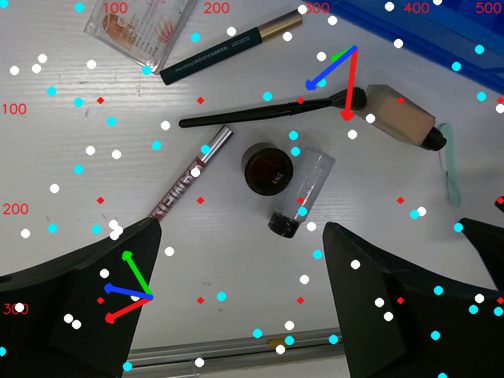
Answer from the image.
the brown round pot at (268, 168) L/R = Right
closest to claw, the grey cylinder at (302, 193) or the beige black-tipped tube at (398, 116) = The grey cylinder
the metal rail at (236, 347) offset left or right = 1.3 cm to the left
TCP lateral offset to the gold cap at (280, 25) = 2.9 cm to the right
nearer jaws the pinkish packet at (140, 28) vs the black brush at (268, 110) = The black brush
